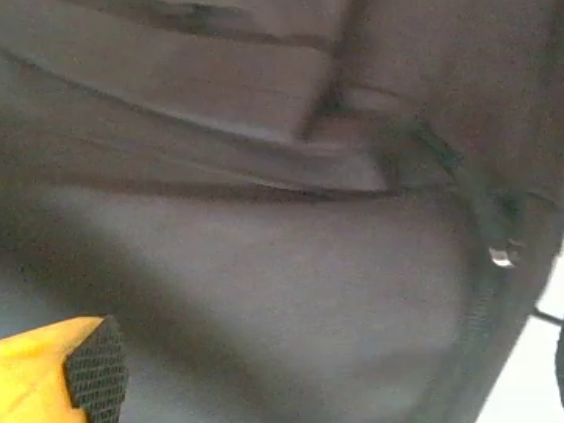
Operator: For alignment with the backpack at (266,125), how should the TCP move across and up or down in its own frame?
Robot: 0.027 meters left and 0.043 meters down
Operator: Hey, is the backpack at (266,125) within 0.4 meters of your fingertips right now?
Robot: yes
